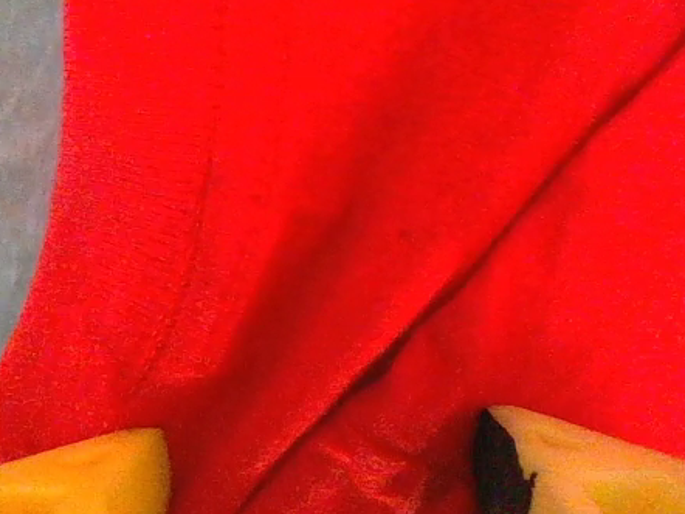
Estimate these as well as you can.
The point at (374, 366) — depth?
About 90 millimeters from the camera.
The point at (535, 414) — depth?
About 90 millimeters from the camera.
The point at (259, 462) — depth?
About 90 millimeters from the camera.
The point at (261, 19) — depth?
About 77 millimeters from the camera.
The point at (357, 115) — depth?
About 82 millimeters from the camera.
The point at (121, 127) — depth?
About 80 millimeters from the camera.
